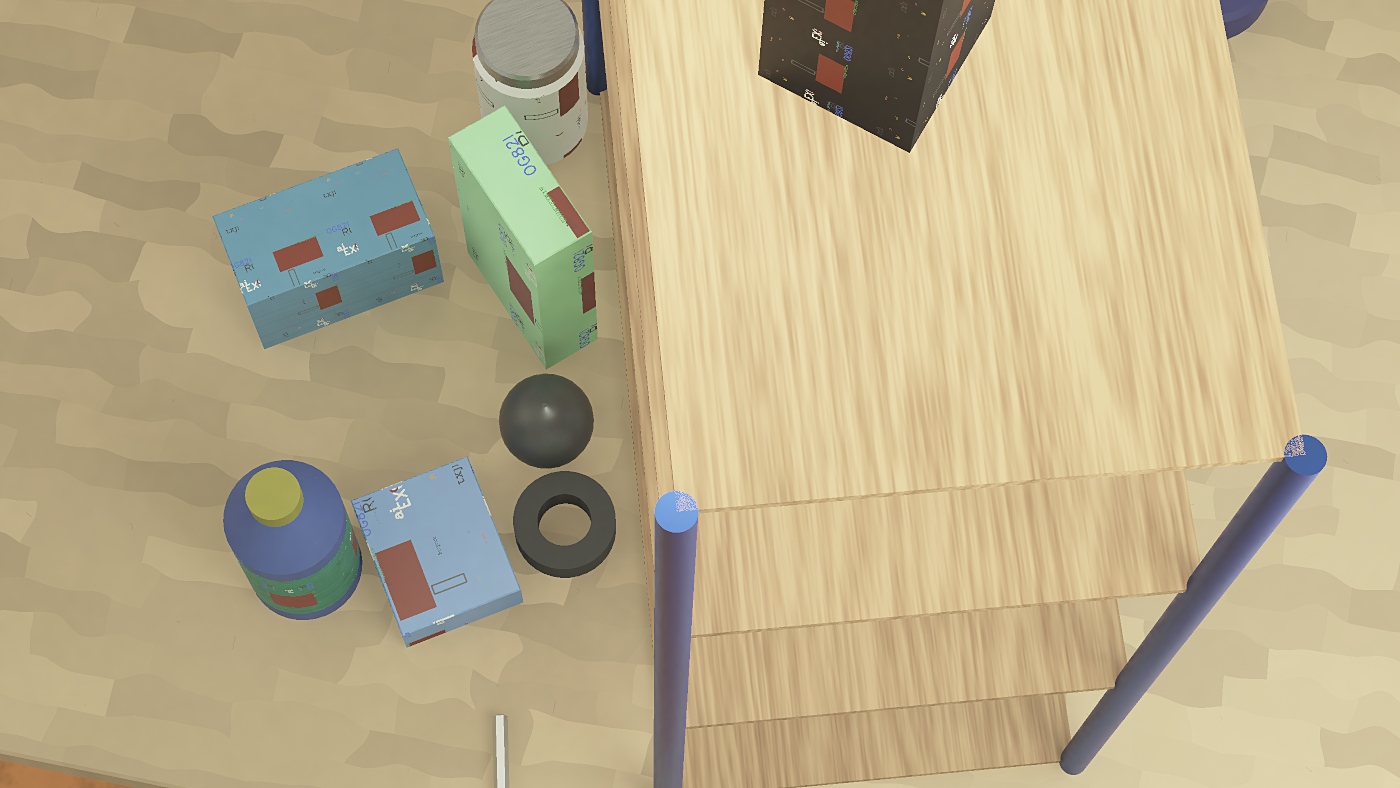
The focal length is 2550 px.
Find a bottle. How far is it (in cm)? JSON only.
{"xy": [293, 539], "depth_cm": 140.6}
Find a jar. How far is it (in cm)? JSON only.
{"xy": [534, 71], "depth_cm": 150.0}
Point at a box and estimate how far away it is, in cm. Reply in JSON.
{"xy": [437, 551], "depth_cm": 149.5}
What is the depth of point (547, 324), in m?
1.500
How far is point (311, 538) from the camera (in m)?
1.412
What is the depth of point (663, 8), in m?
1.019
